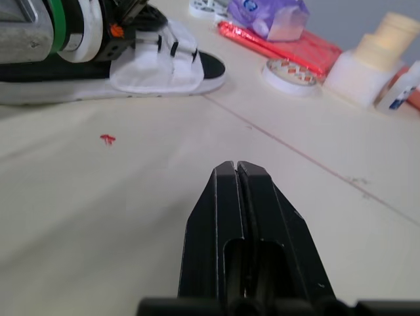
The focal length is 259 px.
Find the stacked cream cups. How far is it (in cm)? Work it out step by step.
Location: (374, 56)
Opposite edges: (376, 31), (403, 52)
Apparent size = √((403 − 376)² + (52 − 31)²) = 34 px
Actual size ≈ 5.3 cm
Distance = focal length × actual size / apparent size = 259 × 5.3 / 34 = 40.4 cm
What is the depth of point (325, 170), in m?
0.28
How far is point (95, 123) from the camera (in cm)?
23.9
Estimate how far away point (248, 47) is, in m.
0.48
